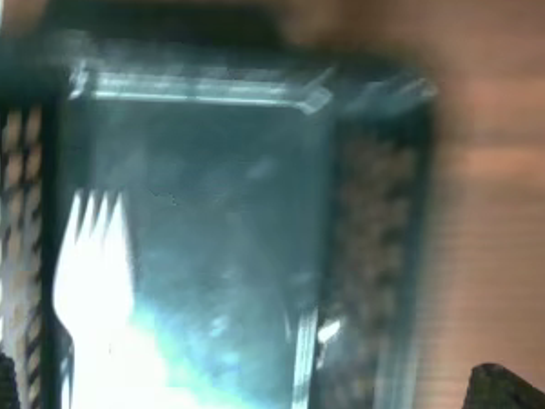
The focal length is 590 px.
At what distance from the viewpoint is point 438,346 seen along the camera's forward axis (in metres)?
0.244

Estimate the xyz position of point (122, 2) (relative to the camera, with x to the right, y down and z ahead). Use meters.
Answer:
(-0.054, -0.072, 0.206)

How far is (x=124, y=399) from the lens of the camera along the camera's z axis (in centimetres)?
23.4

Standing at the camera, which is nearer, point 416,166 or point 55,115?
point 55,115

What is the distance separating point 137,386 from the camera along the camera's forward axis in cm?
23.3

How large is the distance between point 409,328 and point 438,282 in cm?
2.2

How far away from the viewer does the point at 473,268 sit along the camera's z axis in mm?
237

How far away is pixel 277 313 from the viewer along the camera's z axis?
0.763ft

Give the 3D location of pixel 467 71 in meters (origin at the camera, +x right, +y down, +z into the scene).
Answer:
(0.071, -0.049, 0.219)

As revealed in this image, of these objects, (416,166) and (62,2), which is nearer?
(62,2)

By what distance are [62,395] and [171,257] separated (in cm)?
7.3

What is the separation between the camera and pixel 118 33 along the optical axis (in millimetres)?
208

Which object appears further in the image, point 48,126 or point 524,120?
point 524,120

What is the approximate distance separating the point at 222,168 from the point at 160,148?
0.94 inches

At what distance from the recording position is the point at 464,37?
0.708ft

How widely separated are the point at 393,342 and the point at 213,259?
0.081 metres

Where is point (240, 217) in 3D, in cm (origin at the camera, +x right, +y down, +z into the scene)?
(-1.2, 0.5, 22.3)

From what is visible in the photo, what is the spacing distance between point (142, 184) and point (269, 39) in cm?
7.1

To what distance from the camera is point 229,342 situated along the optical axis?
233mm

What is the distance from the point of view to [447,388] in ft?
0.816

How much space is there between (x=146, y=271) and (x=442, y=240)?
0.377 ft
